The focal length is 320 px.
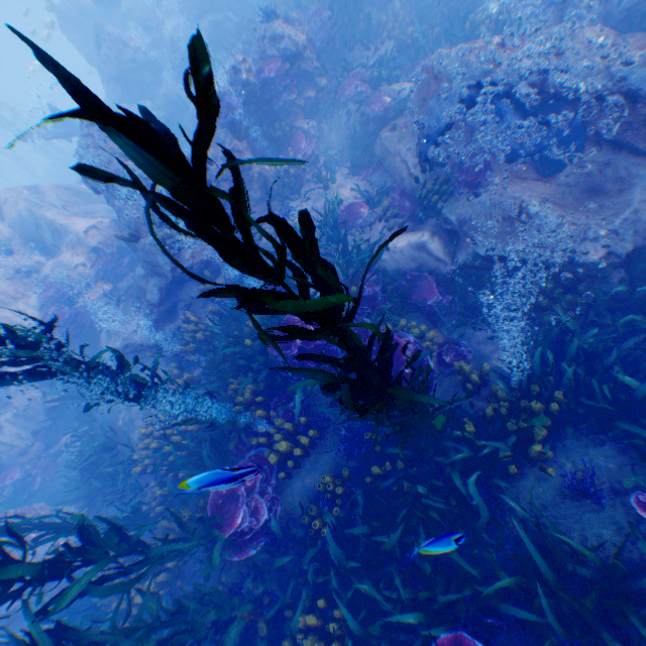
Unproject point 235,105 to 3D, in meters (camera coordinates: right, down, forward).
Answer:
(-2.39, -5.96, 8.85)

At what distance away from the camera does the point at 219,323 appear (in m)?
8.16

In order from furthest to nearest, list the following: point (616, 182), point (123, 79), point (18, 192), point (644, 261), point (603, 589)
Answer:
1. point (123, 79)
2. point (18, 192)
3. point (616, 182)
4. point (644, 261)
5. point (603, 589)

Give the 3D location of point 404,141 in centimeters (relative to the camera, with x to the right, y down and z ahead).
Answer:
(210, -468, 834)

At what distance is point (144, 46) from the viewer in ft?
57.0

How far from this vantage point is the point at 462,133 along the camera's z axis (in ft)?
24.3

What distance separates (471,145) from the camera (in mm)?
7441

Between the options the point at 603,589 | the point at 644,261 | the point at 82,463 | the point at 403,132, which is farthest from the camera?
the point at 82,463

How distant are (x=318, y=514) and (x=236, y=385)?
3.09 m

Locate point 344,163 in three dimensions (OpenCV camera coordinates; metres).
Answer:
(0.68, -5.00, 10.09)

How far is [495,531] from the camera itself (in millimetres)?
4641

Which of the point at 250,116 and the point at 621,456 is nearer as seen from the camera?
the point at 621,456

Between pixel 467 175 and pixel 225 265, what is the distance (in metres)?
6.71

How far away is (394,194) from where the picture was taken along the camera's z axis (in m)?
8.90

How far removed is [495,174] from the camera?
23.2ft

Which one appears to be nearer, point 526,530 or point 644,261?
point 526,530

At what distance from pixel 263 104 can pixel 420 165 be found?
579cm

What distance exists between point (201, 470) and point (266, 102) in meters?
9.90

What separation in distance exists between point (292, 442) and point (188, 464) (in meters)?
2.37

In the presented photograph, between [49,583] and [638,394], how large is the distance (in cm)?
1323

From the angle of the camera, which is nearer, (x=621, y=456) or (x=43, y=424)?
(x=621, y=456)

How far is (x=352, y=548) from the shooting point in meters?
5.23

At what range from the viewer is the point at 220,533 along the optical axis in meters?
5.75
